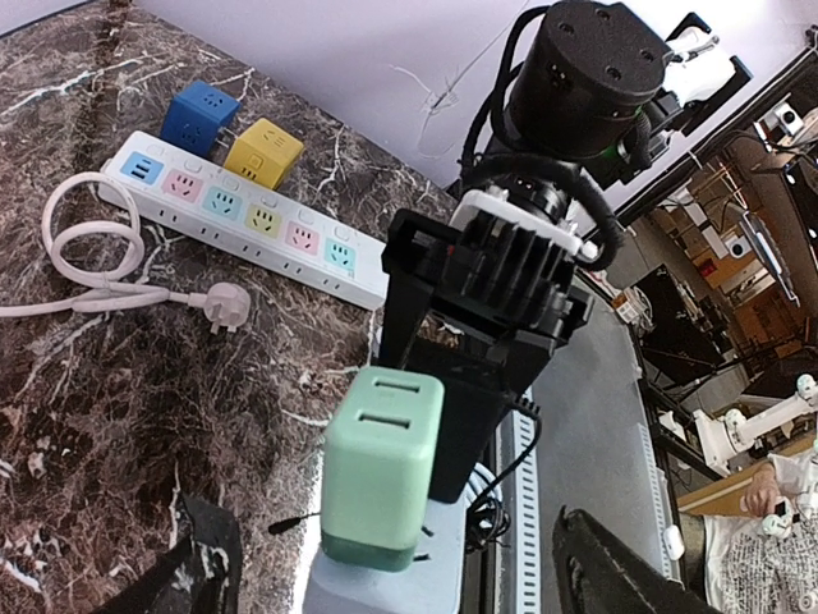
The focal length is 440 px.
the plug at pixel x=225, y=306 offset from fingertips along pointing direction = 9.0 inches.
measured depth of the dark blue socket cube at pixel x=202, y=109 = 14.8 inches.
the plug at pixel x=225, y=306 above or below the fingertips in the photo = Above.
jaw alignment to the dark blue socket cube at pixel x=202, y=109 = Left: 7.8 inches, up: 4.5 inches.
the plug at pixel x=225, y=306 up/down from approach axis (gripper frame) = Down: 1.6 inches.
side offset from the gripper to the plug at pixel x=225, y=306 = Left: 5.3 inches.
